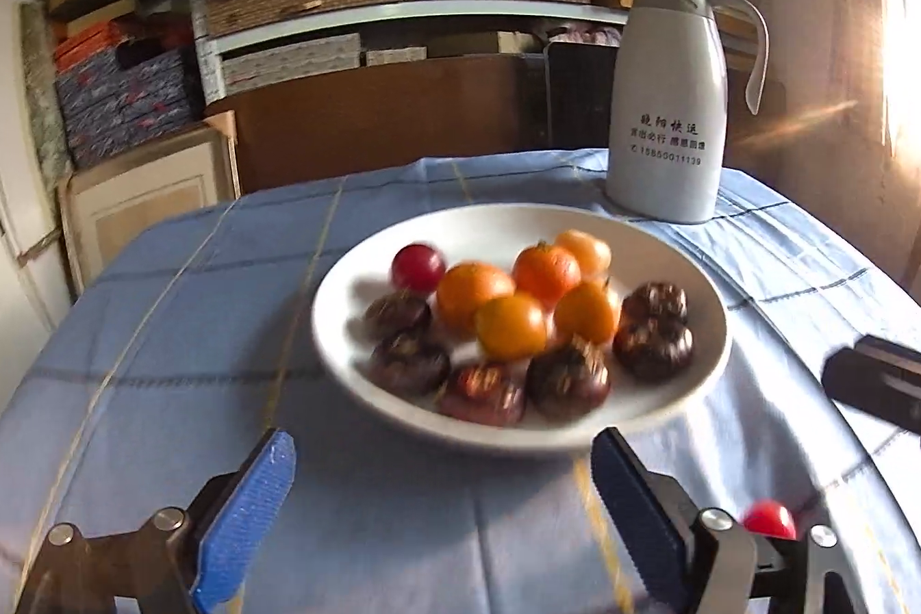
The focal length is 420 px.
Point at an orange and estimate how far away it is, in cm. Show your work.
Location: (468, 284)
Edges: (442, 320), (494, 266)
Apparent size = √((494 − 442)² + (320 − 266)²) = 75 px
Physical size ≈ 4.3 cm
Depth = focal length × physical size ÷ apparent size = 420 × 4.3 ÷ 75 = 24.1 cm
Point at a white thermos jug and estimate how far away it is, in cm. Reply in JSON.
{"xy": [666, 145], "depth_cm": 35.7}
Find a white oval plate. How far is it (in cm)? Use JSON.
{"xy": [491, 235], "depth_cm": 34.5}
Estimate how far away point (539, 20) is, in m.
1.002
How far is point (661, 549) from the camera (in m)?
0.067
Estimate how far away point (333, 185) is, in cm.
53.9
